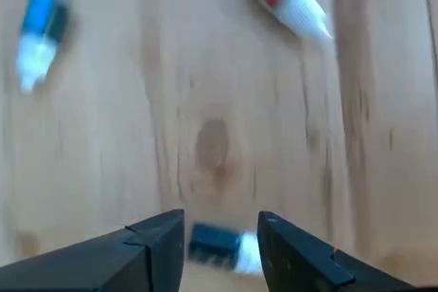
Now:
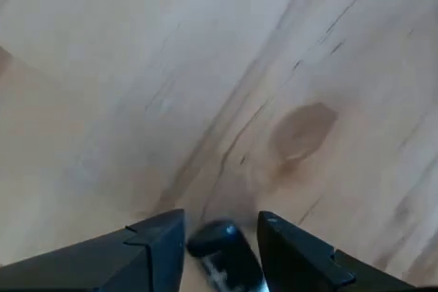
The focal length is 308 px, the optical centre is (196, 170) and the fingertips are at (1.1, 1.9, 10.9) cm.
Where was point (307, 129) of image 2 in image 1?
[214, 140]
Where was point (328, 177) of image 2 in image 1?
[250, 159]
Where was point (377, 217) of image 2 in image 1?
[300, 154]
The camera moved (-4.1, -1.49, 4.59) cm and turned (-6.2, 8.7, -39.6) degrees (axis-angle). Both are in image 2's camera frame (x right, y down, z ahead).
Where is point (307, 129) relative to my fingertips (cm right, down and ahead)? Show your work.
Same point in image 1: (214, 140)
Lens distortion: small
Corrected for the turn = (214, 140) rotated by (6.2, -8.7, 39.6) degrees = (197, 112)
Shift in x = 197 - 307 = -110 px
Pixels from centre = 197 - 196 = 1 px
Depth = (focal length * move right - pixels from centre * move ahead) / shift = (308 * (-4.1) - 1 * 4.59) / (-110) = (-1262.8 - 4.59) / (-110) = -1267.39 / (-110) = 11.5 cm
Right of the camera = (x - centre x) * depth / focal length = (307 - 196) * 11.5 / 308 = 4.1 cm
Down from the camera = (y - centre y) * depth / focal length = (129 - 170) * 11.5 / 308 = -1.5 cm
Offset = (right, down, depth) - fingertips = (4.1, -1.5, 11.5) - (1.1, 1.9, 10.9) = (3.0, -3.4, 0.6) cm
Would closing now pinch that exact spot? no
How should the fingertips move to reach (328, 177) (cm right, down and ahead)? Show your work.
Same point in image 1: (250, 159)
Lens distortion: small
Corrected for the turn = (250, 159) rotated by (6.2, -8.7, 39.6) degrees = (212, 150)
Shift in x = 212 - 328 = -116 px
Pixels from centre = 212 - 196 = 16 px
Depth = (focal length * move right - pixels from centre * move ahead) / shift = (308 * (-4.1) - 16 * 4.59) / (-116) = (-1262.8 - 73.44) / (-116) = -1336.24 / (-116) = 11.5 cm
Right of the camera = (x - centre x) * depth / focal length = (328 - 196) * 11.5 / 308 = 4.9 cm
Down from the camera = (y - centre y) * depth / focal length = (177 - 170) * 11.5 / 308 = 0.3 cm
Offset = (right, down, depth) - fingertips = (4.9, 0.3, 11.5) - (1.1, 1.9, 10.9) = (3.8, -1.6, 0.6) cm
Would closing now pinch that exact spot? maybe
